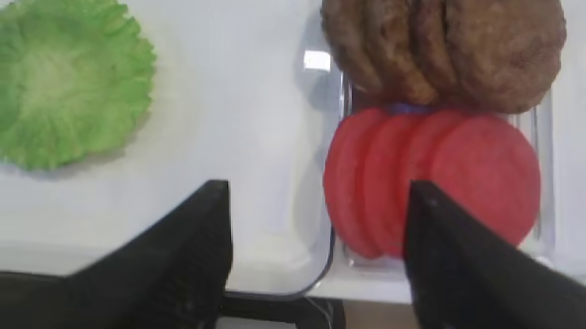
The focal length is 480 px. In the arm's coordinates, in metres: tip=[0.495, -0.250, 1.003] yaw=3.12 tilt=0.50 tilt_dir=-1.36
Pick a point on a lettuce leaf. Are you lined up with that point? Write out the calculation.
Lettuce leaf: pixel (69, 72)
Spot straight below the gripper: (346, 194)
Offset right in the picture ≈ -0.170 m
Offset up in the picture ≈ 0.070 m
Picture right, in the arm's axes = (cos(yaw), sin(yaw)) = (cos(3.12), sin(3.12)) = (-1.000, 0.022)
Picture up, in the arm's axes = (-sin(yaw), cos(yaw)) = (-0.022, -1.000)
Move = offset right × picture right + offset up × picture up = -0.170 × (-1.000, 0.022) + 0.070 × (-0.022, -1.000) = (0.168, -0.074) m
Target = tip + move = (0.495, -0.250) + (0.168, -0.074) = (0.663, -0.324) m
Length of the move = √(0.168² + (-0.074)²) = 0.184 m
Lined up (within 0.02 m)? 0.184 ≥ 0.02, so no
